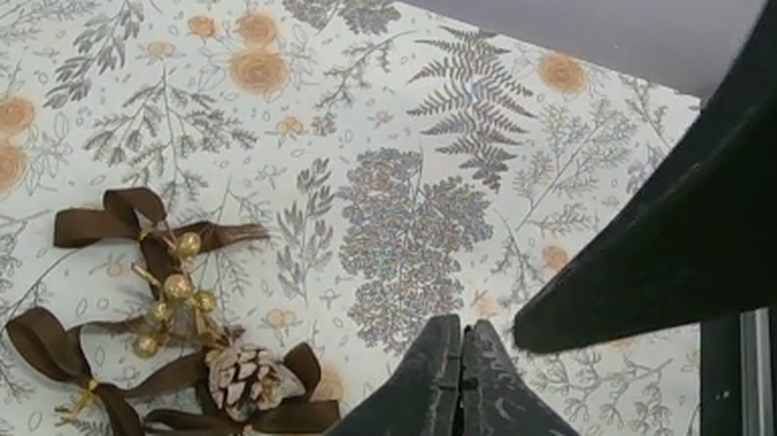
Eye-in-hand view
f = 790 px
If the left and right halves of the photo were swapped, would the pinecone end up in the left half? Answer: No.
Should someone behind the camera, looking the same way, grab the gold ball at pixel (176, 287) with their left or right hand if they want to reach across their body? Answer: Right.
